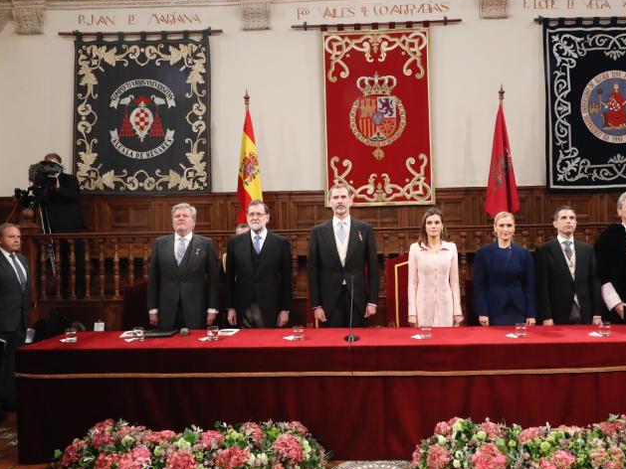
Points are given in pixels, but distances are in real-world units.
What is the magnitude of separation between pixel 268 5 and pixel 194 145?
1990 millimetres

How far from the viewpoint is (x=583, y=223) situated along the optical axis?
6457 mm

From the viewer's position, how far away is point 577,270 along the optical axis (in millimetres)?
3793

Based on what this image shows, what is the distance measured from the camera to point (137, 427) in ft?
9.77

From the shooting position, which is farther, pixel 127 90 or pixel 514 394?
pixel 127 90

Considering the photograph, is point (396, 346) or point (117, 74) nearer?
point (396, 346)

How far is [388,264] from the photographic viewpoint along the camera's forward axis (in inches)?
185

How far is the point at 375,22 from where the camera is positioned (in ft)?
23.5

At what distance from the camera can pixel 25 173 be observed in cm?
766

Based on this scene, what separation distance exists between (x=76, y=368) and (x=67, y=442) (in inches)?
16.0

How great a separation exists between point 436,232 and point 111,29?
5.64 meters

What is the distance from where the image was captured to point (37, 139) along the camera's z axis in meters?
7.63

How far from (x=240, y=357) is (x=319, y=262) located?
1.23m

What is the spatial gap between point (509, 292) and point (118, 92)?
5.65m

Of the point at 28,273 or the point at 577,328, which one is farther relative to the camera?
the point at 28,273

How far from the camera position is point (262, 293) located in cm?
420

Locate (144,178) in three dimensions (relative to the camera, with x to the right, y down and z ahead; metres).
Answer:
(-2.11, -0.71, 7.40)

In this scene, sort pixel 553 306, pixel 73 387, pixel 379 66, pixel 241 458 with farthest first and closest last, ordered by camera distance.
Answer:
pixel 379 66 → pixel 553 306 → pixel 73 387 → pixel 241 458

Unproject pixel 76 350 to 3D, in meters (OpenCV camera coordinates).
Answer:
(-1.26, 0.62, 3.17)

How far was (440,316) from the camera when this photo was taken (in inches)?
154

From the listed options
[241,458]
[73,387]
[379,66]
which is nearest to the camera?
[241,458]

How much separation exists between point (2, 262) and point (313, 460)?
2902 mm

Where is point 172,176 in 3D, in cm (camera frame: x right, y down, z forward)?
(-176, -73, 739)
